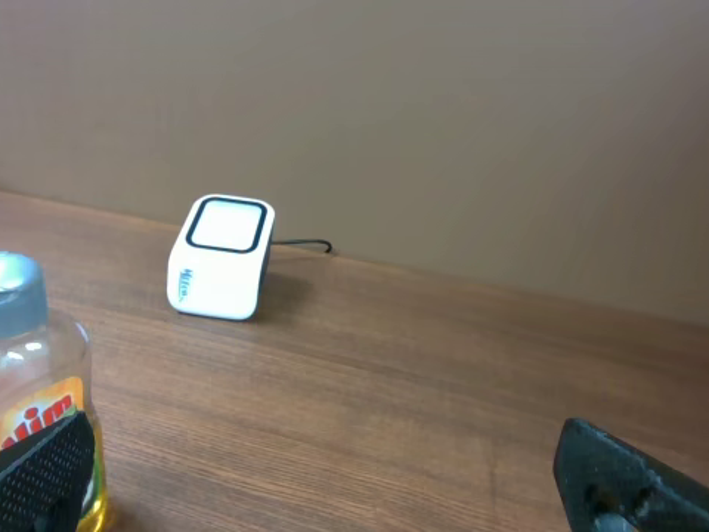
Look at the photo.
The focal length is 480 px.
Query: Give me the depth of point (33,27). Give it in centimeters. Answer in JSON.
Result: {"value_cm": 58.0}
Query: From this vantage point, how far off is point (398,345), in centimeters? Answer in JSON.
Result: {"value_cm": 47.3}
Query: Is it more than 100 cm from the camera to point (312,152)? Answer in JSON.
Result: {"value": false}
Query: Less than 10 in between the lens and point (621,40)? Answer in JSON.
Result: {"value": false}
